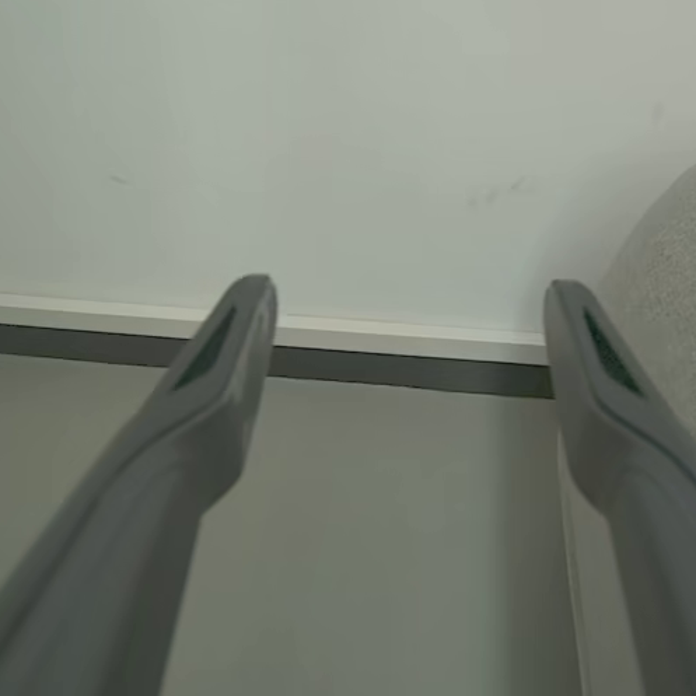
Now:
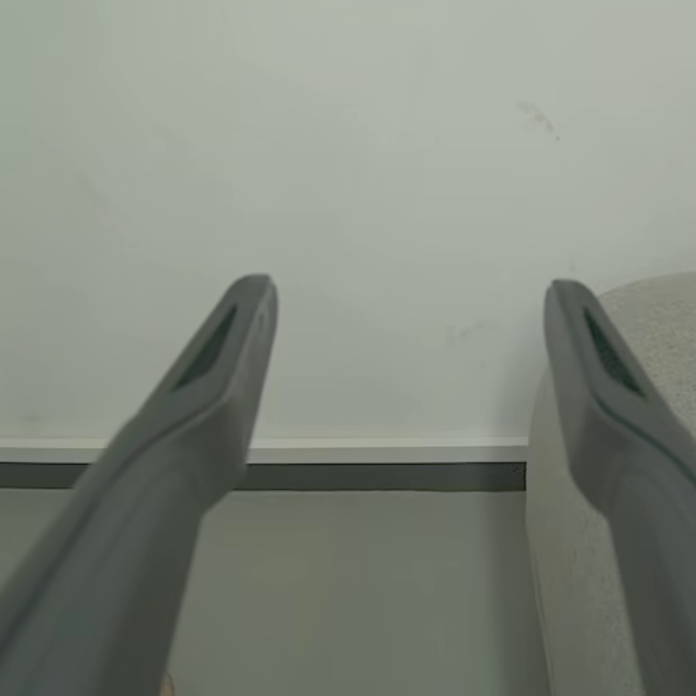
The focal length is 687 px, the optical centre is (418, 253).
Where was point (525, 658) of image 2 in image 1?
[547, 630]
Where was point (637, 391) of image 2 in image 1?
on the gripper
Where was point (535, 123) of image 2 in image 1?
out of view
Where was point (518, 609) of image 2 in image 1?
[540, 559]
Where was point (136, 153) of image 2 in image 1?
out of view
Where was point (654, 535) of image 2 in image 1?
on the gripper
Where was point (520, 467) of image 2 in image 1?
[553, 370]
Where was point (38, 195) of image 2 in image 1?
out of view
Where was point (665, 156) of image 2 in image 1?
out of view
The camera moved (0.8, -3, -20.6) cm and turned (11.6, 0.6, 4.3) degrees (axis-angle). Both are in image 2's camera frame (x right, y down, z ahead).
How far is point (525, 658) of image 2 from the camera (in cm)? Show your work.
In image 1: (547, 630)
Lens distortion: too large to triangulate
Estimated depth ~ 59.8 cm
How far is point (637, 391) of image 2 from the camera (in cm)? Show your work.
In image 1: it moves with the camera, so can't triangulate
Estimated depth ~ 8.7 cm
